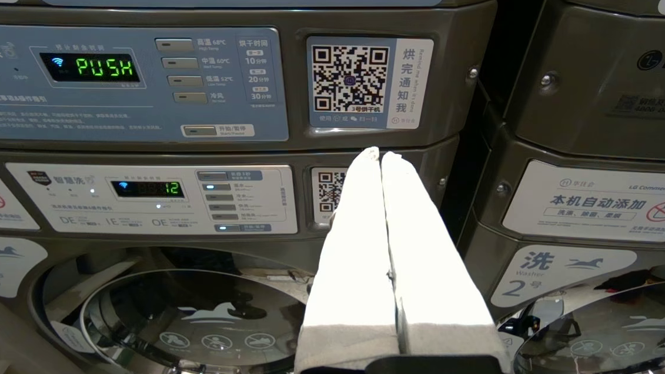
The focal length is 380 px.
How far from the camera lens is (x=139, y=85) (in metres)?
0.320

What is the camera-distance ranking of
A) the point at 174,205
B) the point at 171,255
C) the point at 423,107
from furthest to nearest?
the point at 171,255
the point at 174,205
the point at 423,107

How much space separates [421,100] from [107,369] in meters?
0.797

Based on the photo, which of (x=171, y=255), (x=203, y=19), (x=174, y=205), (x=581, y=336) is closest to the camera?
(x=203, y=19)

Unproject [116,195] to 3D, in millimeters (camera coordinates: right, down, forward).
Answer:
(-227, 9, 415)

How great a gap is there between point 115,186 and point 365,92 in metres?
0.274

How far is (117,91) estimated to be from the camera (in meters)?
0.325

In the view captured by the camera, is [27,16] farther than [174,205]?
No

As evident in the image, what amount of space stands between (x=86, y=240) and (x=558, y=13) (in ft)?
1.794

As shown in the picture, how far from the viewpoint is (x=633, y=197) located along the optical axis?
399 mm

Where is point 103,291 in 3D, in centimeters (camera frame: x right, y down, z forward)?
(-34.3, 15.7, 58.8)

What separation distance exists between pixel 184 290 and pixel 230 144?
0.328 metres

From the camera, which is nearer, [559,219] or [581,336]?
[559,219]

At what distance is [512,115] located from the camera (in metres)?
0.385

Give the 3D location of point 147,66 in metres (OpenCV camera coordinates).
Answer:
(-0.144, -0.095, 0.309)

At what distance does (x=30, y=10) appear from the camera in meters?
0.284

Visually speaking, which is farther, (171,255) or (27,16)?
(171,255)

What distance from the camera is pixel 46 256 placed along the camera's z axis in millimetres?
511

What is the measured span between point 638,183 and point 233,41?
1.360 feet

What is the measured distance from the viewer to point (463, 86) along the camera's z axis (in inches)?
13.57

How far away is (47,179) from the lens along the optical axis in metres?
0.405

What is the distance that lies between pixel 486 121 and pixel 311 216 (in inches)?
8.74

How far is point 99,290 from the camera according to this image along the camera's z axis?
58.3cm
